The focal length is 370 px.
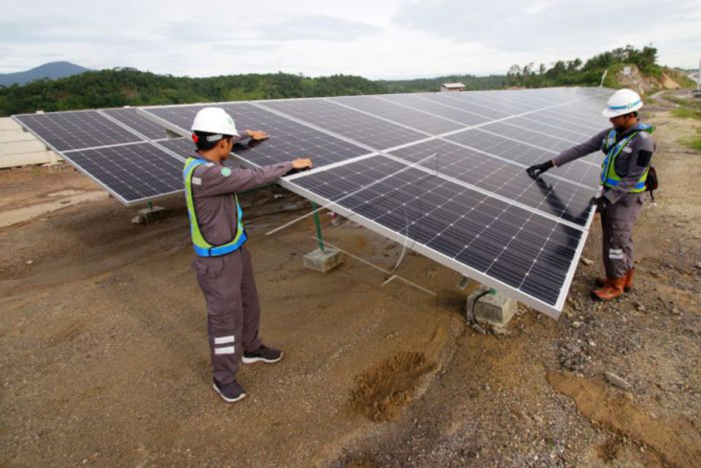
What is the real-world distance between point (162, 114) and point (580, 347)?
7.65 metres

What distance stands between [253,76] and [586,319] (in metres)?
82.4

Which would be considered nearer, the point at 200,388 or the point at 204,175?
the point at 204,175

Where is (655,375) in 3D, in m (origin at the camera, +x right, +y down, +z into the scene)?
(3.95, 1.82, 4.74)

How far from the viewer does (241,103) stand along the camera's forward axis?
8.34m

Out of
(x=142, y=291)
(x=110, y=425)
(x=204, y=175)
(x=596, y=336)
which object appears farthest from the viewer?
(x=142, y=291)

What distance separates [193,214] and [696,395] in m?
6.24

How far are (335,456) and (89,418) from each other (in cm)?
312

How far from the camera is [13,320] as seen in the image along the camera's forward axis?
6.70 metres

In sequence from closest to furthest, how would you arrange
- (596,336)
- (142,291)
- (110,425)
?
(110,425)
(596,336)
(142,291)

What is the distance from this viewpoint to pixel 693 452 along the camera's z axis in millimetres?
3721

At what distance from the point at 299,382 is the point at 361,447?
50.2 inches

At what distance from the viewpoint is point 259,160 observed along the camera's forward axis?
5199 millimetres

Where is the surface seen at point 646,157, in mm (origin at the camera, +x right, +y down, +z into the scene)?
(4451, -1147, 5512)

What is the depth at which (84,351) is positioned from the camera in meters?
5.76

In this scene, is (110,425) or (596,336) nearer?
(110,425)

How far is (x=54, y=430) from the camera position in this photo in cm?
436

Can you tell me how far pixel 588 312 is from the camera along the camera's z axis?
20.1 feet

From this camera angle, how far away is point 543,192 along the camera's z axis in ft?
20.5

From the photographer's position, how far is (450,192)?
220 inches

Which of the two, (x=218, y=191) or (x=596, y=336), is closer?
(x=218, y=191)

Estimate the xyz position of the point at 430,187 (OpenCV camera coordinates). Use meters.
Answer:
(1.23, -0.71, 5.61)

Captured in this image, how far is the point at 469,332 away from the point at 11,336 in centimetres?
765
